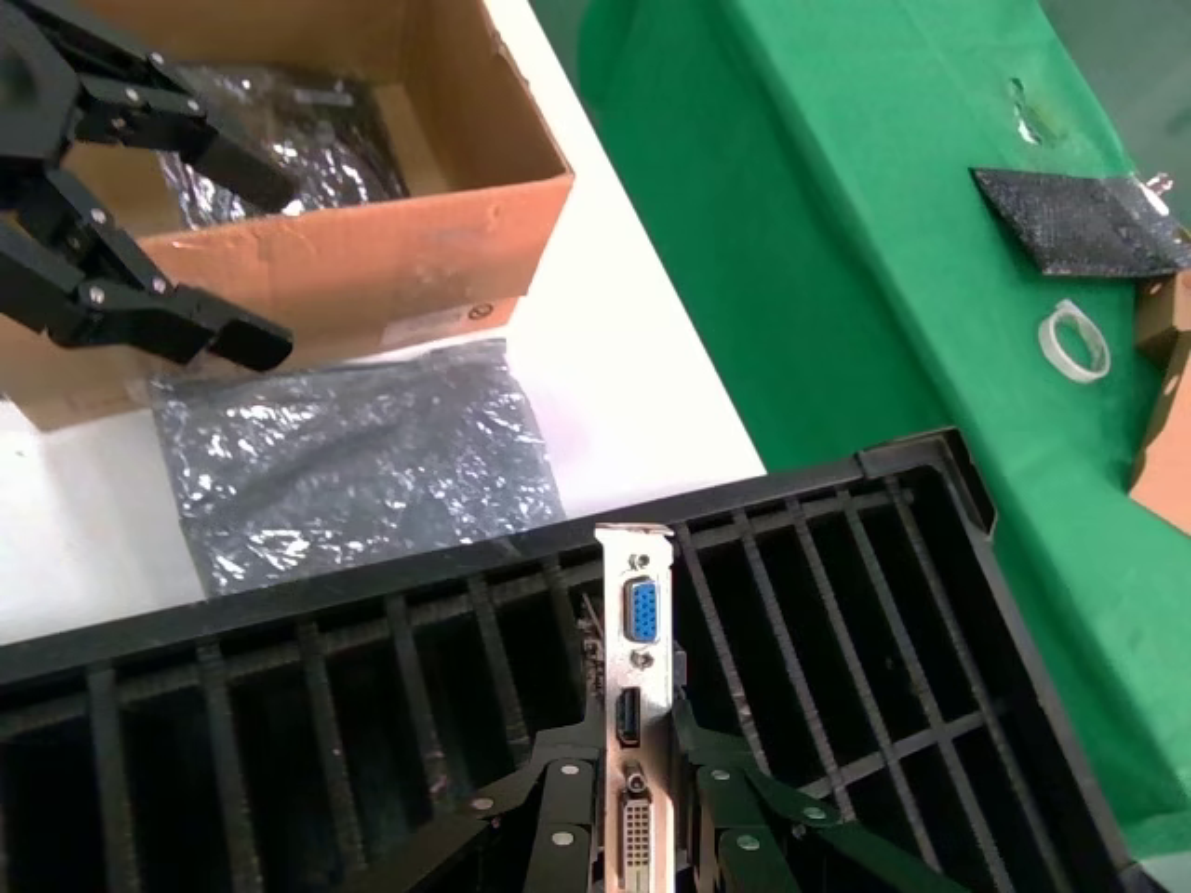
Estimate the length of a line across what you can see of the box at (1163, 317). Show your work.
Real span ≈ 11.0 cm
Endpoints: (1163, 279), (1163, 367)
Span in pixels = 367 - 279 = 88 px
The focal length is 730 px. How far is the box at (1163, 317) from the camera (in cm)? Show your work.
Depth = focal length * real span / span in pixels = 730 * 11.0 / 88 = 91.2 cm
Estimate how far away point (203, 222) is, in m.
0.467
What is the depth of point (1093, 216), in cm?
90.5
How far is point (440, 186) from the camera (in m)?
0.580
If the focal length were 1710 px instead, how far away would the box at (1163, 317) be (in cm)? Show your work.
Depth = focal length * real span / span in pixels = 1710 * 11.0 / 88 = 213.8 cm
